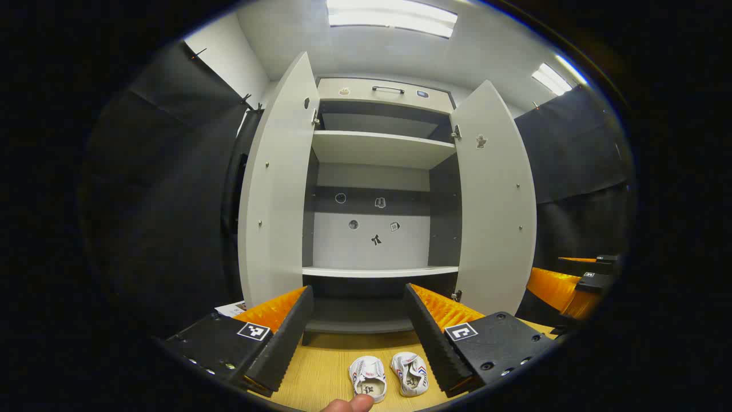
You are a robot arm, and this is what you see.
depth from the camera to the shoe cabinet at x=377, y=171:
70.5 cm
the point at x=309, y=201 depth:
57.5 cm
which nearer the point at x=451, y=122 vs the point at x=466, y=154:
the point at x=466, y=154
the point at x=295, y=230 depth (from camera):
40.4 cm
